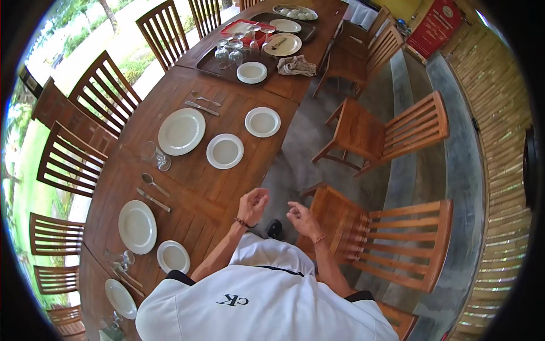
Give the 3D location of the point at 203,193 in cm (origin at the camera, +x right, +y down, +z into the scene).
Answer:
(-25.2, 9.5, 62.3)

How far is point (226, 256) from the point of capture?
0.411 metres

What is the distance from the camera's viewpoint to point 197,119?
2.218 feet

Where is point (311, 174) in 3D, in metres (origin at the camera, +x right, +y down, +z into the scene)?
(0.350, 0.051, 1.465)

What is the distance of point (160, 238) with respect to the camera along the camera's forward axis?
554 mm

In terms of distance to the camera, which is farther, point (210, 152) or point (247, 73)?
point (247, 73)

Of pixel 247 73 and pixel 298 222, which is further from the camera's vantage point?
pixel 247 73

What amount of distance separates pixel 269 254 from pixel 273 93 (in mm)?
679

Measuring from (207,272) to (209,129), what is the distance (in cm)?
54.8

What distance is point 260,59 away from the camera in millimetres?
823

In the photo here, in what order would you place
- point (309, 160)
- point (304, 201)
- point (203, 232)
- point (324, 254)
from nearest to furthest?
1. point (324, 254)
2. point (203, 232)
3. point (304, 201)
4. point (309, 160)

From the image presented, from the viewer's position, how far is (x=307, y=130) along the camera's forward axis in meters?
1.544

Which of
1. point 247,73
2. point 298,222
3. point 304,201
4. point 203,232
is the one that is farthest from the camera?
point 304,201

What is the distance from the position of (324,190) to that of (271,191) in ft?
1.637

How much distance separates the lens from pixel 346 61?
1321mm

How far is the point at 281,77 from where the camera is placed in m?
0.807

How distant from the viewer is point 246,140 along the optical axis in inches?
27.31

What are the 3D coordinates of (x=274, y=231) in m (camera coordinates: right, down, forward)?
(0.031, 0.469, 1.258)

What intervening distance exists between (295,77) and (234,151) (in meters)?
0.500

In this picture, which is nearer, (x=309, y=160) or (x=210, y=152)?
(x=210, y=152)

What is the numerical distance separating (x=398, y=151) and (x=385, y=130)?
31.3 centimetres

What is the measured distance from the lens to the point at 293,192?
1380mm

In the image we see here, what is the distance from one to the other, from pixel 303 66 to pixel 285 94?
19.7cm
